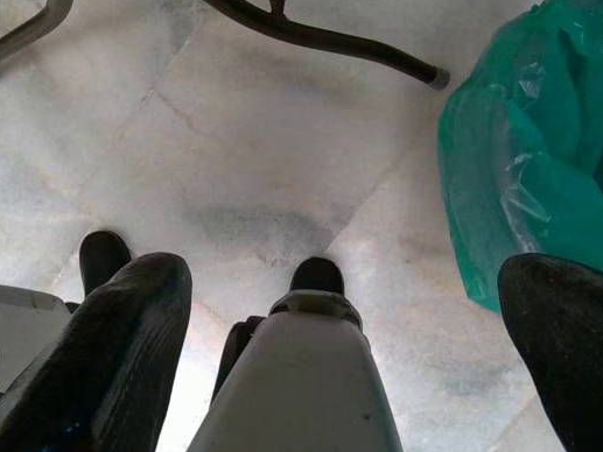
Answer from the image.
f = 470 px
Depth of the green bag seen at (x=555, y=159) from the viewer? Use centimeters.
34.3
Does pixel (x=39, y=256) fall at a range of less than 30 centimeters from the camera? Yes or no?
No.
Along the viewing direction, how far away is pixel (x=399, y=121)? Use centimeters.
60.8
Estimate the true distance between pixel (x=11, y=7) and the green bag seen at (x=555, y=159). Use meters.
0.686
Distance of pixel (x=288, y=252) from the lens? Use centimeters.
61.7
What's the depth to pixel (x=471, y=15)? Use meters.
0.605
